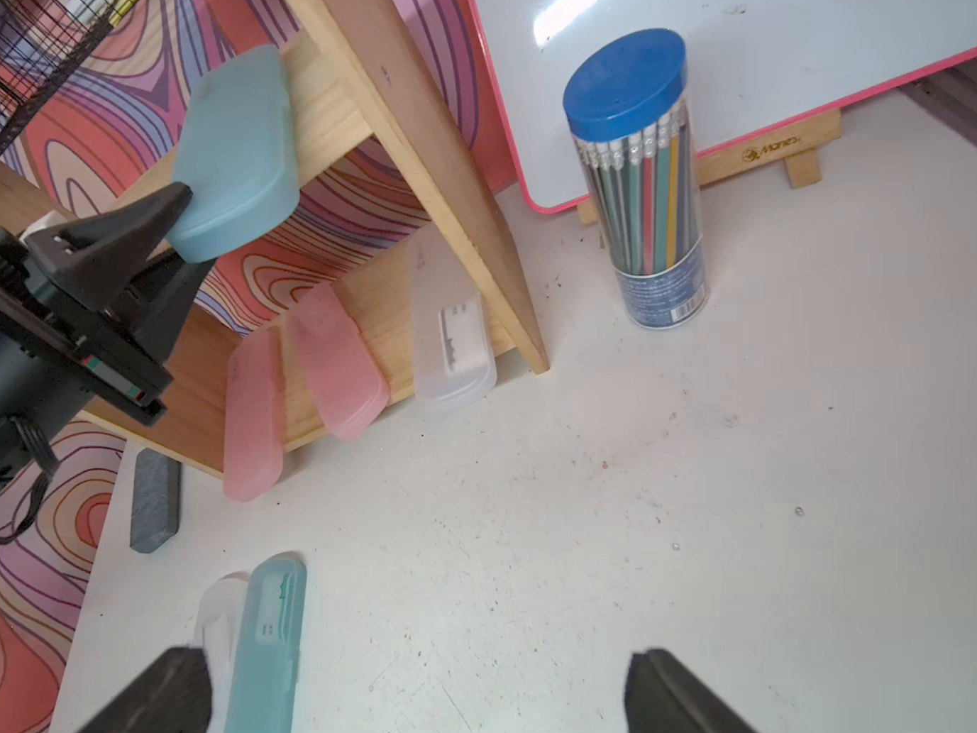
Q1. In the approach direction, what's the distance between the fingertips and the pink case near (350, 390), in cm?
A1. 37.6 cm

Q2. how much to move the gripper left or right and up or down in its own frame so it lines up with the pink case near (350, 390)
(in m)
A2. 0.079 m left, then 0.115 m down

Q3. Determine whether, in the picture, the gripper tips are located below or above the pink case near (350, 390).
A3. below

